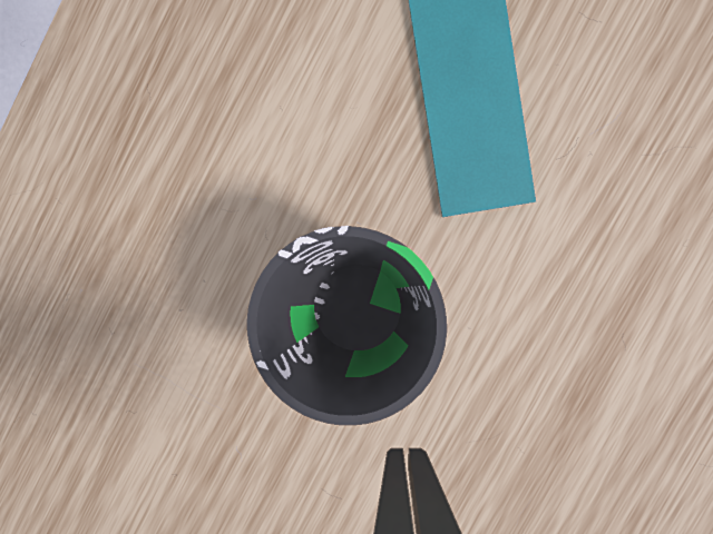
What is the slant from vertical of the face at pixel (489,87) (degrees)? 90
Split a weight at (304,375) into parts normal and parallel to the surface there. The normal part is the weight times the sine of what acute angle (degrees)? 11
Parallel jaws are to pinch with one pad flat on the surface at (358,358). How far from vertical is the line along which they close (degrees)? 76
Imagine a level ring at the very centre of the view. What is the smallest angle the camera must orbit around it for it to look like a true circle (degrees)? 5
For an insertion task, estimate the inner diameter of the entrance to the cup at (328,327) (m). 0.042
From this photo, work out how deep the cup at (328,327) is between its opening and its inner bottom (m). 0.038
